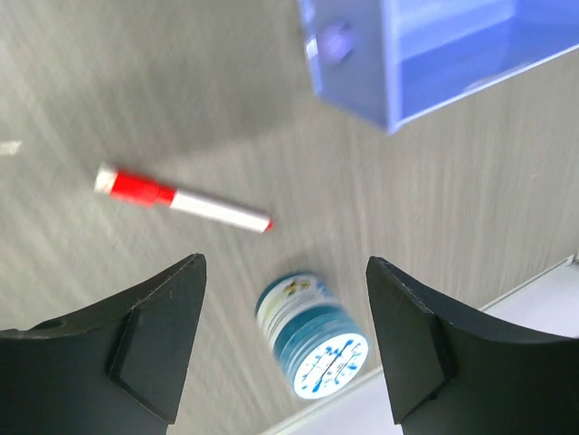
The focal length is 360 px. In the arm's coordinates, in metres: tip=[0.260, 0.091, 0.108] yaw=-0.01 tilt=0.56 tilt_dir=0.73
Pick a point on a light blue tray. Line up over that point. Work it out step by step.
Light blue tray: at (389, 61)
Spot straight below the gripper: (223, 179)
Error right in the picture: about 0.055 m
Error up in the picture: about 0.075 m
Picture right, in the arm's axes = (cos(yaw), sin(yaw)) = (cos(-0.01), sin(-0.01)) = (1.000, -0.010)
Picture up, in the arm's axes = (-sin(yaw), cos(yaw)) = (0.010, 1.000)
Move = error right * picture right + error up * picture up = 0.055 * (1.000, -0.010) + 0.075 * (0.010, 1.000) = (0.056, 0.074) m
New position = tip + move = (0.260, 0.091) + (0.056, 0.074) = (0.316, 0.165) m
Length of the move = sqrt(0.056^2 + 0.074^2) = 0.093 m
Lined up before moving (within 0.02 m)? 0.093 >= 0.02, so no
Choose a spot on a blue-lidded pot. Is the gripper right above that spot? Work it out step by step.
Blue-lidded pot: at (317, 342)
Spot straight below the gripper: (223, 179)
Error right in the picture: about 0.037 m
Error up in the picture: about -0.096 m
Picture right, in the arm's axes = (cos(yaw), sin(yaw)) = (cos(-0.01), sin(-0.01)) = (1.000, -0.010)
Picture up, in the arm's axes = (-sin(yaw), cos(yaw)) = (0.010, 1.000)
Move = error right * picture right + error up * picture up = 0.037 * (1.000, -0.010) + (-0.096) * (0.010, 1.000) = (0.036, -0.096) m
New position = tip + move = (0.260, 0.091) + (0.036, -0.096) = (0.296, -0.005) m
Length of the move = sqrt(0.036^2 + (-0.096)^2) = 0.103 m
Lined up (within 0.02 m)? 0.103 >= 0.02, so no
